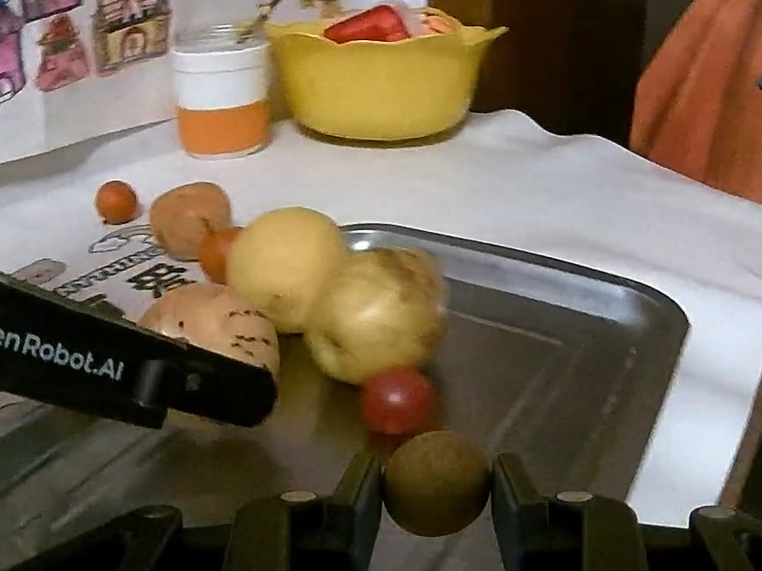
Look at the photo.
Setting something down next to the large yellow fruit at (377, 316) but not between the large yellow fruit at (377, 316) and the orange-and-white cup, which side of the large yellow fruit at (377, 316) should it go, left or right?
Right

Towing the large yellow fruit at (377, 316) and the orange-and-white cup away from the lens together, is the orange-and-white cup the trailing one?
No

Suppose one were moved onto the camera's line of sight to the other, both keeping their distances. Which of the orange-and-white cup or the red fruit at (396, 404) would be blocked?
The orange-and-white cup

